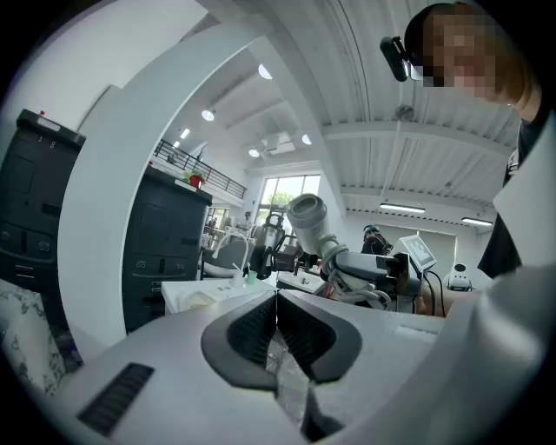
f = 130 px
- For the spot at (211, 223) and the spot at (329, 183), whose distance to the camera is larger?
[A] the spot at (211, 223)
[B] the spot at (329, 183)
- A
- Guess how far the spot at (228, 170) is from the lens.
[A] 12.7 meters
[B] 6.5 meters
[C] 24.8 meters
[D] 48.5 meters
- B
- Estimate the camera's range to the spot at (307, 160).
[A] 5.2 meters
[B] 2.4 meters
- A
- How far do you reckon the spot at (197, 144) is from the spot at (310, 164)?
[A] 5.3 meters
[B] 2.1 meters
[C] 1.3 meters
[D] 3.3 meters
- A
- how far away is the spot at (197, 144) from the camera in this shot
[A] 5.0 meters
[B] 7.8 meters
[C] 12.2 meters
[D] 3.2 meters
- A
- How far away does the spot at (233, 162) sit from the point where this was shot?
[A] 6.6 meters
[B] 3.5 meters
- A
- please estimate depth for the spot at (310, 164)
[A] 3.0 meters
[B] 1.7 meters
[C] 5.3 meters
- C
